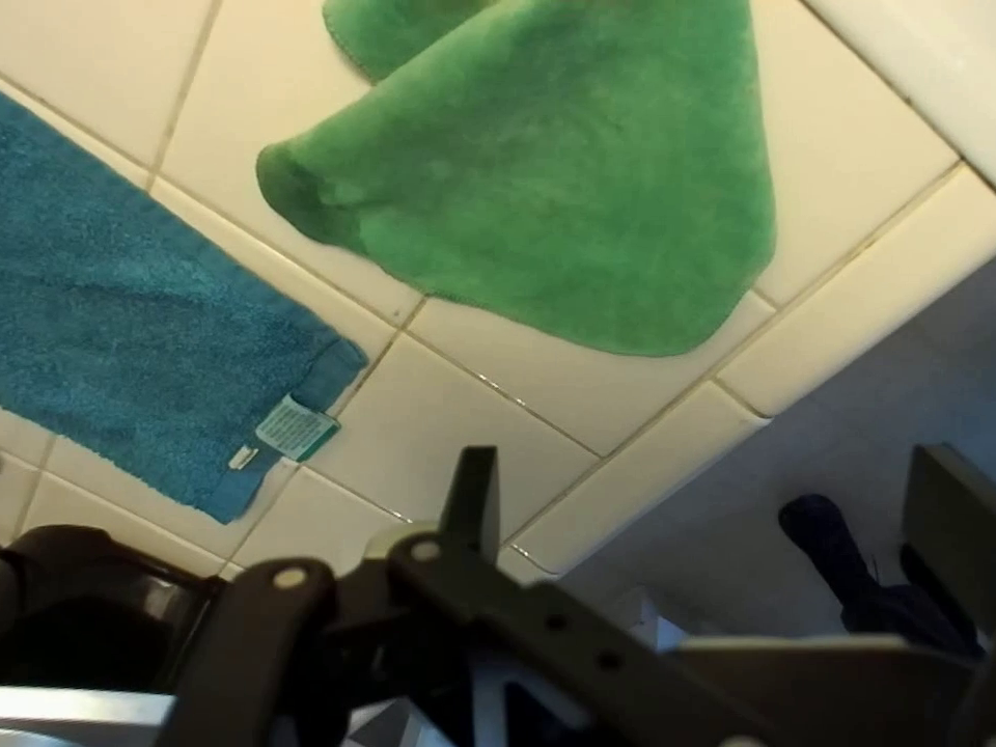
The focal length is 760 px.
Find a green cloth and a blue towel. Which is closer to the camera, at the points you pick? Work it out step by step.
Green cloth: at (559, 187), depth ~ 27.1 cm
Blue towel: at (104, 291), depth ~ 32.6 cm
Comparison: 27.1 < 32.6
Closer: green cloth
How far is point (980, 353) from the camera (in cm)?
131.5
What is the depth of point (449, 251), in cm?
29.1
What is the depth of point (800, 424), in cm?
145.3
